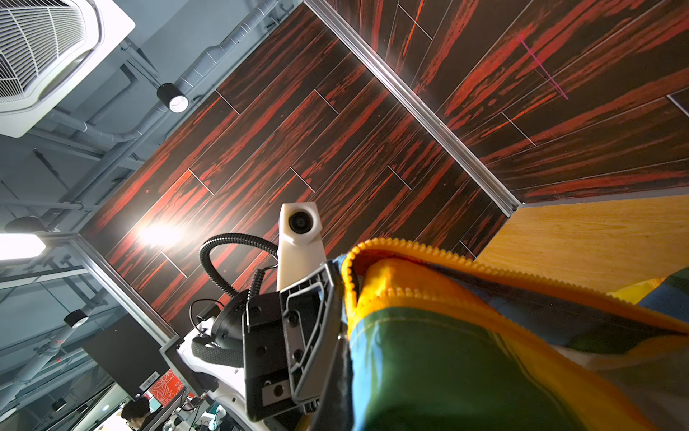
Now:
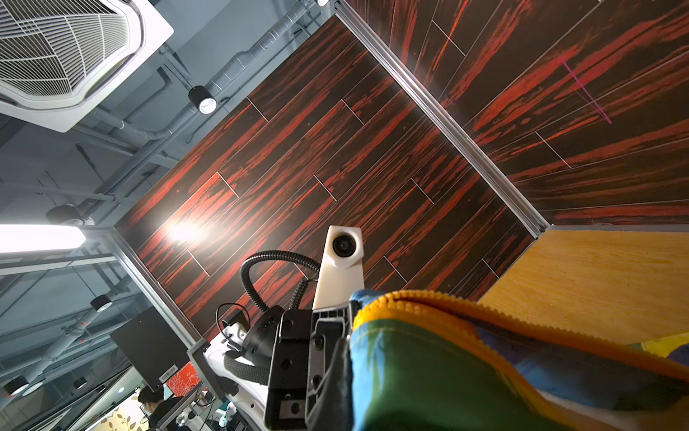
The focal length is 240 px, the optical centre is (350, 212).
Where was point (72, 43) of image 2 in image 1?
[19, 39]
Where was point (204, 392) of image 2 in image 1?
[190, 398]
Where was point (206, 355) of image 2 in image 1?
[179, 351]
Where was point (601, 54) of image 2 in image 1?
[554, 31]
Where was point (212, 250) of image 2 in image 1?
[189, 250]
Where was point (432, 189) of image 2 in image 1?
[409, 175]
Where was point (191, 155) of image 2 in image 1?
[159, 153]
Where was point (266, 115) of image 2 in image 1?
[237, 108]
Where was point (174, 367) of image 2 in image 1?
[156, 374]
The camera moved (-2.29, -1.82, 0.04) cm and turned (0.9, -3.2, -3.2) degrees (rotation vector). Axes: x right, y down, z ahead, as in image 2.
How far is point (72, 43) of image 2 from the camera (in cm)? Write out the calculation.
In image 1: (19, 39)
Lens distortion: small, but non-square pixels can throw off triangulation
Depth by eye ≈ 122.0 cm
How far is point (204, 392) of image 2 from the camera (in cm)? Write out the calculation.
In image 1: (190, 398)
Lens distortion: small, but non-square pixels can throw off triangulation
Depth by eye ≈ 86.2 cm
